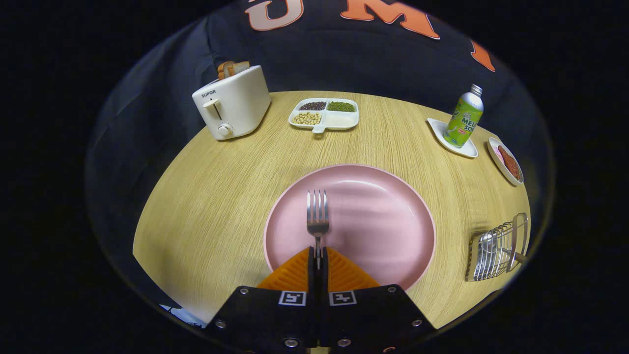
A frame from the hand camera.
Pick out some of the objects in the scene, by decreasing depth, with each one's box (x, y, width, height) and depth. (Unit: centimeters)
1. white divided dish: [288, 98, 71, 36]; 31.6 cm
2. white toaster: [192, 65, 79, 76]; 25.1 cm
3. pink plate: [264, 165, 172, 125]; 18.8 cm

